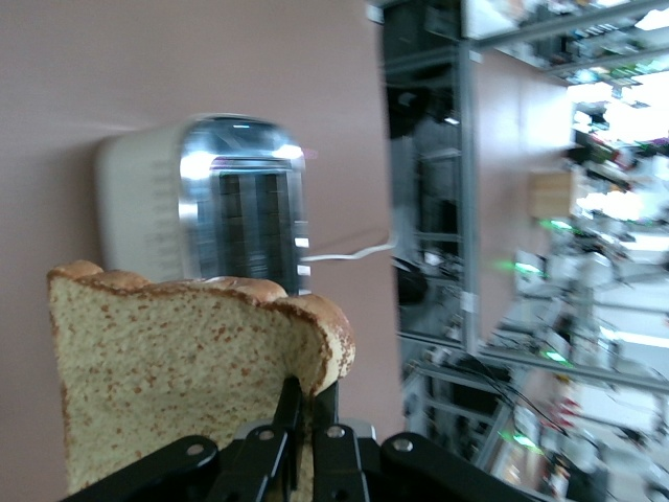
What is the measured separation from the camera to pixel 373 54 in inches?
33.72

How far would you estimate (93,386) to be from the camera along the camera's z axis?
0.171m

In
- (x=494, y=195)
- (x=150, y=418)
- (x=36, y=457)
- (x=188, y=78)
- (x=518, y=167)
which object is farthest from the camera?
(x=518, y=167)

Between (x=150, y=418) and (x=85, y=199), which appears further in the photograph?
(x=85, y=199)

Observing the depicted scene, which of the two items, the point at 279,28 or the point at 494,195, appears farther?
the point at 494,195

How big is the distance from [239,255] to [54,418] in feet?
0.895

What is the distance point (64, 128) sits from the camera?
41.8 cm

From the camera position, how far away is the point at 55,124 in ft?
1.350

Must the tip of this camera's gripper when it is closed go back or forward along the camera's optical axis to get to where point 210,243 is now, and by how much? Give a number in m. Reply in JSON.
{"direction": "forward", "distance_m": 0.206}

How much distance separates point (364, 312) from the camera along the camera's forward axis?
90.5 centimetres

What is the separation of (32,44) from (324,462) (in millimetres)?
488

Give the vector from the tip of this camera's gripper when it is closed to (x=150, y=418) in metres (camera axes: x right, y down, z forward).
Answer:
(-0.067, 0.009, 0.003)

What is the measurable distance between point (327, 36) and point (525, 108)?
1456 mm

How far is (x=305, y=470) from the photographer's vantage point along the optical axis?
13.2 centimetres

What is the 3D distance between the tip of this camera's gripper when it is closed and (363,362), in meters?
0.781

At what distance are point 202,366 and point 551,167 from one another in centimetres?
268.2

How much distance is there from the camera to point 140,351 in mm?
164

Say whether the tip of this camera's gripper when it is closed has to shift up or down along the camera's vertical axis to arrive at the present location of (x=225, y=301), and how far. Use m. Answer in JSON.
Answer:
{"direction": "up", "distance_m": 0.041}

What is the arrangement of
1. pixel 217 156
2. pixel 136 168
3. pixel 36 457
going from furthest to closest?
pixel 36 457
pixel 136 168
pixel 217 156

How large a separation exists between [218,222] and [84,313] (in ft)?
0.710

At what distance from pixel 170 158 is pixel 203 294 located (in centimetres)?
23.7

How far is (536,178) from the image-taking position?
6.876 ft

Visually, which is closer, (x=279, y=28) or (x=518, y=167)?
(x=279, y=28)

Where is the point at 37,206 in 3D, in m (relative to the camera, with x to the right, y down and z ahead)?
(-0.303, -0.047, 0.404)

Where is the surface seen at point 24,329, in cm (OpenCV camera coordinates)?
(-31.5, 7.8, 40.4)

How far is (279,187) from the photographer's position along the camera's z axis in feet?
1.439

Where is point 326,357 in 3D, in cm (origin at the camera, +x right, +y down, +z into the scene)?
(-0.4, 3.7, 14.4)
